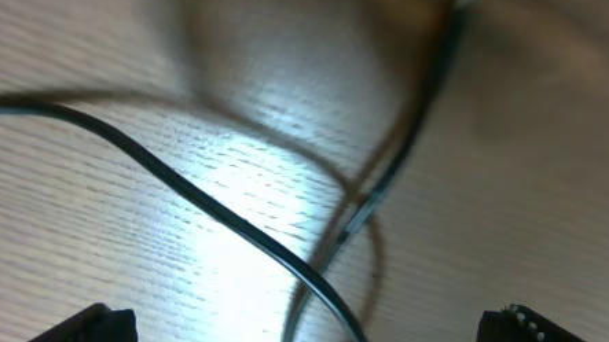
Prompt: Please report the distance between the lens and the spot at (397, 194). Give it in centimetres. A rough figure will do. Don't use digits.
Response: Fifteen centimetres.

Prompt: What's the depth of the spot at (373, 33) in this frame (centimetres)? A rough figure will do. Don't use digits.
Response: Thirteen centimetres.

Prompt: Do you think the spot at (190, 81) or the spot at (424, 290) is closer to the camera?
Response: The spot at (190, 81).

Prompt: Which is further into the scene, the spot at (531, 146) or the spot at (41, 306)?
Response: The spot at (41, 306).

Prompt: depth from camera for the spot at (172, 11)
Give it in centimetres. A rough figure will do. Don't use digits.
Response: Thirteen centimetres.

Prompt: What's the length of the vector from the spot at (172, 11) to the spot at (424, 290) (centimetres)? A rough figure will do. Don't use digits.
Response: Thirteen centimetres.

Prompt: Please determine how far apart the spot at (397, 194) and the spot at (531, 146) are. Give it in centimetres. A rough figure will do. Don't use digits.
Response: Four centimetres.

